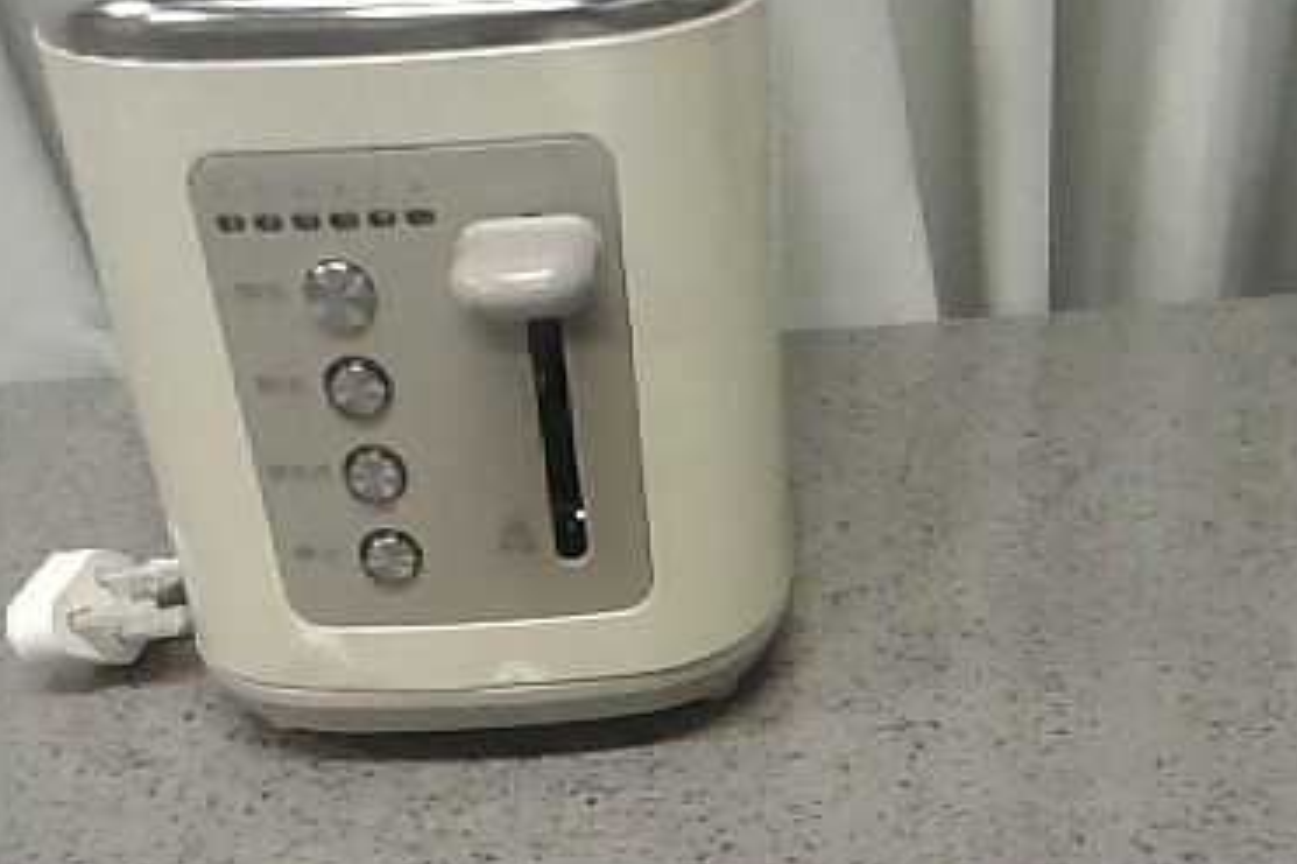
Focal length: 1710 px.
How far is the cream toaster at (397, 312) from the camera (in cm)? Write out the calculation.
Actual span ~ 13.9 cm
Endpoints: (116, 324), (772, 296)
Apparent span = sqrt((772 - 116)**2 + (324 - 296)**2) = 657 px
Depth = focal length * actual span / apparent span = 1710 * 13.9 / 657 = 36.2 cm
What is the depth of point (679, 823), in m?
0.40
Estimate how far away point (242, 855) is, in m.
0.40
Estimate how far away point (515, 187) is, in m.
0.34
